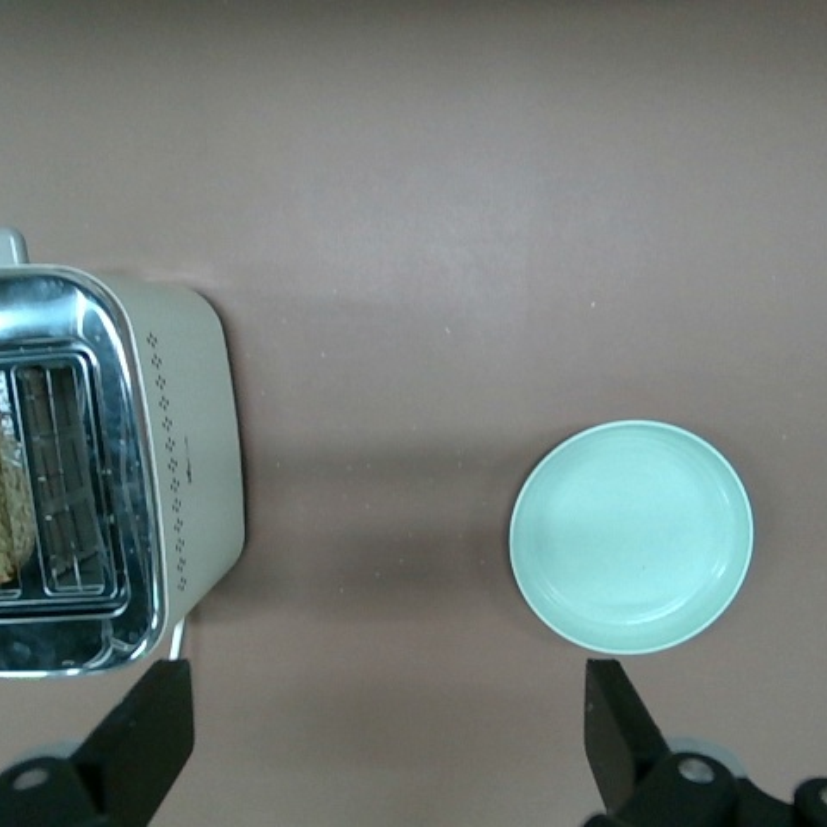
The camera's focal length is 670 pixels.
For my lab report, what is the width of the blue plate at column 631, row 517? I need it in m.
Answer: 0.199 m
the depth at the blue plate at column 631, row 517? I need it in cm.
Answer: 56.1 cm
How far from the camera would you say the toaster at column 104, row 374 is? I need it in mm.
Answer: 379 mm
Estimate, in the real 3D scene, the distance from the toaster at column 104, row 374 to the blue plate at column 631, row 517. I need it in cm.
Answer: 41.3 cm
